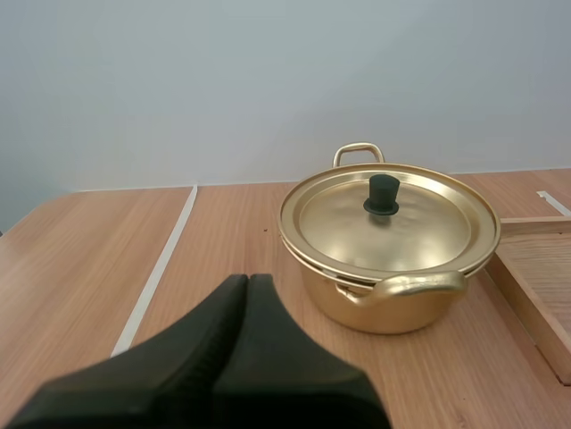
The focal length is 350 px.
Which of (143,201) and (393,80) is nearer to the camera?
(393,80)

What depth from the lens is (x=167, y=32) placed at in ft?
1.281

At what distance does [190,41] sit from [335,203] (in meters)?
0.262

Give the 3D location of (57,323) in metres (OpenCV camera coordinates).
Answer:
(-0.203, 0.095, 0.297)

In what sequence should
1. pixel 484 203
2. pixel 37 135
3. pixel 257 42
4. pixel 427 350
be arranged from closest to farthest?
1. pixel 427 350
2. pixel 484 203
3. pixel 257 42
4. pixel 37 135

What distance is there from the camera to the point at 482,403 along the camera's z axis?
0.220 meters

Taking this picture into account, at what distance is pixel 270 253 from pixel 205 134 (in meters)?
0.196

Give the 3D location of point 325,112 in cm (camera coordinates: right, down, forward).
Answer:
(4.2, -12.9, 44.1)

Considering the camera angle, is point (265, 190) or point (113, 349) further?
point (265, 190)

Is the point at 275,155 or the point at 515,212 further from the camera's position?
the point at 275,155

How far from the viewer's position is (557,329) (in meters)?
0.235

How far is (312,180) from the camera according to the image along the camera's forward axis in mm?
338

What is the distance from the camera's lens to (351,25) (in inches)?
15.19

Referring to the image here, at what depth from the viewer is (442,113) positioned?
44.1cm

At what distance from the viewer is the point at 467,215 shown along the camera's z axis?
0.900 ft

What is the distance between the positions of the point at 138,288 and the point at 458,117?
1.394 feet

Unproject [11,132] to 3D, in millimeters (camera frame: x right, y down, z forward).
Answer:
(-373, -107, 456)

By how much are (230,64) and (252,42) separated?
0.037 metres

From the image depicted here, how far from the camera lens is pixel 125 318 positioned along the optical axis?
0.979 ft

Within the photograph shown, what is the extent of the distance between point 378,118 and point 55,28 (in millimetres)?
392

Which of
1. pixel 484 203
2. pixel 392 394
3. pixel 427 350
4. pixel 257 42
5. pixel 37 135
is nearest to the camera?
pixel 392 394

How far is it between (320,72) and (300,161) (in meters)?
0.118

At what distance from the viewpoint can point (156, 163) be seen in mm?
482
